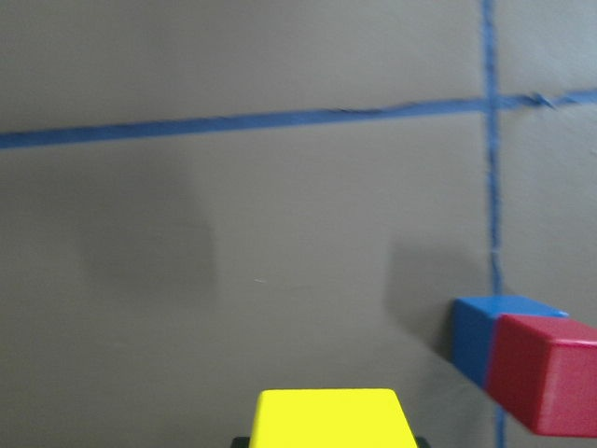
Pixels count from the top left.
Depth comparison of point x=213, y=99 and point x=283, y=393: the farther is point x=213, y=99.
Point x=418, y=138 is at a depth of 29.7cm.
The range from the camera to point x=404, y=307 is 30.4cm.
